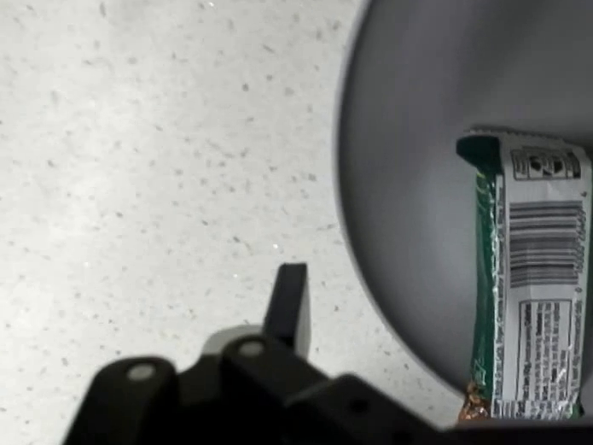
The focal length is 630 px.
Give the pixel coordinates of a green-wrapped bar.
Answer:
[541,272]

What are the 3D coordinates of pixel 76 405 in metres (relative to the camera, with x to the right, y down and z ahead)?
(-0.101, 0.085, 0.302)

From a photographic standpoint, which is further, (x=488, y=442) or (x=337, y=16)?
(x=337, y=16)

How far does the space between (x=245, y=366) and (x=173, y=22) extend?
0.150 m

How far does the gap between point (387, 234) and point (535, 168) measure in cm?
6.2

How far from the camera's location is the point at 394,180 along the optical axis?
23.7 centimetres

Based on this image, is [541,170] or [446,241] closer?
[541,170]

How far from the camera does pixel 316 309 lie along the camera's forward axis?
0.879ft

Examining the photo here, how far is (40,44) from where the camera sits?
23.1 centimetres

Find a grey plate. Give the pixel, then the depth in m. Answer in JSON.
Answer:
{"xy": [405, 85], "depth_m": 0.222}

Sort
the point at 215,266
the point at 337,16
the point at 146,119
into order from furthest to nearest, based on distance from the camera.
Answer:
the point at 215,266 > the point at 146,119 > the point at 337,16

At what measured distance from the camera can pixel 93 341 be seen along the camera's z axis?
0.937ft

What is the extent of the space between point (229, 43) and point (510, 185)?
4.39 inches

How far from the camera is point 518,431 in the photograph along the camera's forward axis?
9.4 centimetres

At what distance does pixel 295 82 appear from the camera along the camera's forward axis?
22.7cm

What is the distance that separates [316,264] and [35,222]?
0.372ft

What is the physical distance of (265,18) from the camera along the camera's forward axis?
0.219 metres

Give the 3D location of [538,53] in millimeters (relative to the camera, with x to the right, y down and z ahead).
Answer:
(85, -59, 212)

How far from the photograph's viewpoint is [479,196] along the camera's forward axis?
23.0cm
